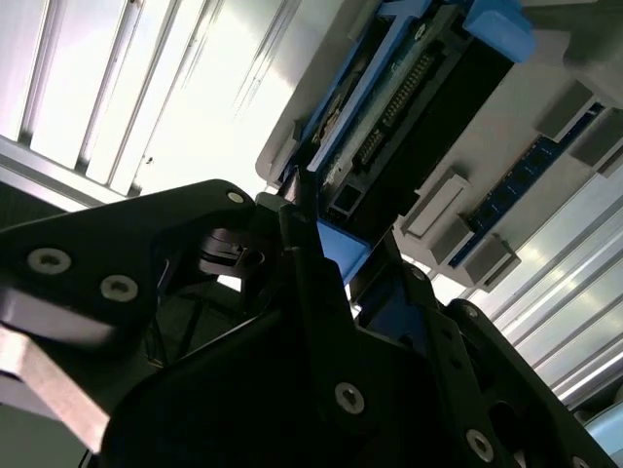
Say the depth of the surface at 270,98. (in millimeters) Digits only.

258

Determine whether the surface at 150,214 is positioned farther from the camera than the surface at 196,154. Answer yes or no.

No.

what's the real distance the surface at 270,98 to the surface at 150,214
(in millimeters) Digits only.

192

Who is nearer to the camera, the surface at 121,54 or the surface at 140,233?

surface at 140,233

Say which is more distant from the camera: the surface at 357,156 or the surface at 436,323.

surface at 357,156

So how far is the surface at 140,233 from the surface at 121,54? (in millimeters) Digits only.

218

